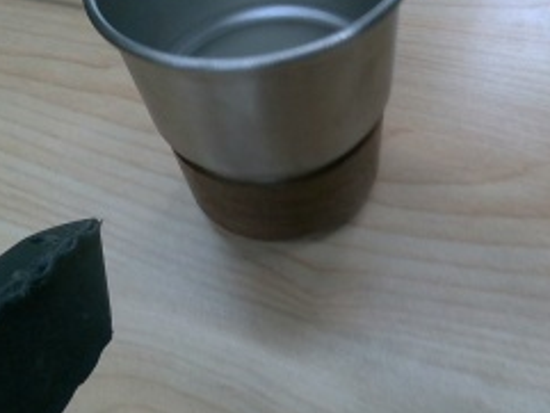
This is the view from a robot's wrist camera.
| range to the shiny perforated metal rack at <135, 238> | No shiny perforated metal rack in this image. |
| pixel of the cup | <265, 67> |
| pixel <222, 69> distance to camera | 3.9 in. |
